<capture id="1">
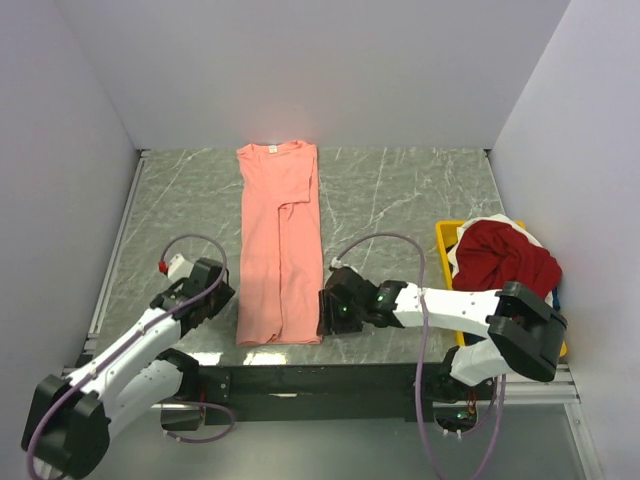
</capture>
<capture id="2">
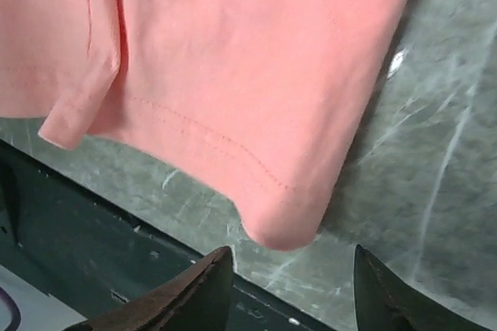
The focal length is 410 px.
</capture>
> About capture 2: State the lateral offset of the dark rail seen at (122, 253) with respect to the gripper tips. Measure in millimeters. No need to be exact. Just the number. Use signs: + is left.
107
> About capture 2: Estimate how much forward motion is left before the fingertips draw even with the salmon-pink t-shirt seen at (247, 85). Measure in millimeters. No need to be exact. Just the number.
48
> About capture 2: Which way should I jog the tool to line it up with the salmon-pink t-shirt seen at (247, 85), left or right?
left
